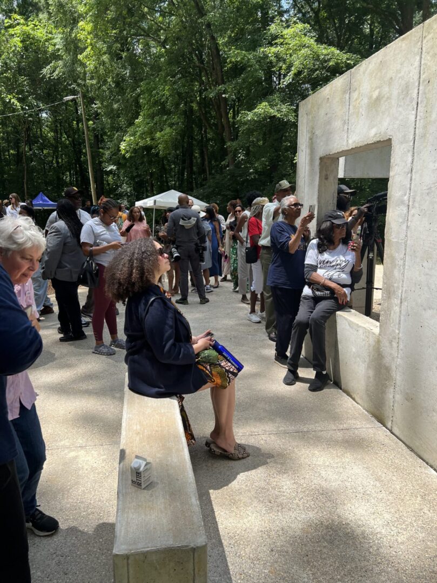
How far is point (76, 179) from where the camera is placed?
34.8 meters

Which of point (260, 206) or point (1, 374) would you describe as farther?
point (260, 206)

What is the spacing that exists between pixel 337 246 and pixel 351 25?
16.4 metres

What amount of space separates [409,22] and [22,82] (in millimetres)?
20049

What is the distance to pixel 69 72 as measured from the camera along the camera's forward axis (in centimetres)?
2216

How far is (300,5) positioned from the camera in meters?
17.1

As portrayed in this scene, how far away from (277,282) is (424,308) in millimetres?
1905

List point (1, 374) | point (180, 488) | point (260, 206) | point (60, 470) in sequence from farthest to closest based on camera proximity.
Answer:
point (260, 206)
point (60, 470)
point (180, 488)
point (1, 374)

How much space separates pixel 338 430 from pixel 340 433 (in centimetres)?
4

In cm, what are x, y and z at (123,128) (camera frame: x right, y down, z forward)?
(-473, -811, 2195)

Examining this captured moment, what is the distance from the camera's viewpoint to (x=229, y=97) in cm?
1714

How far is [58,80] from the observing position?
87.0 ft

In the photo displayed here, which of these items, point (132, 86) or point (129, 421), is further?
point (132, 86)

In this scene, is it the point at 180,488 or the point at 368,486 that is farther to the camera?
the point at 368,486

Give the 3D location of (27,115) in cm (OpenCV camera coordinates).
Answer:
(-1184, -1087, 2734)

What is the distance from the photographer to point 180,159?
2895cm

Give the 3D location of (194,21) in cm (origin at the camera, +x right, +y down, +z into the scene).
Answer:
(-99, -1098, 1795)

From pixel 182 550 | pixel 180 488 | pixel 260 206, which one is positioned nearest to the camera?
pixel 182 550

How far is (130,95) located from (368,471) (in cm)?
2093

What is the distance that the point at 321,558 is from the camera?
2.16m

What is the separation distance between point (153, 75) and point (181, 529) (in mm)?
21111

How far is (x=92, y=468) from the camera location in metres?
2.94

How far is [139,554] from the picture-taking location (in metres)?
1.59
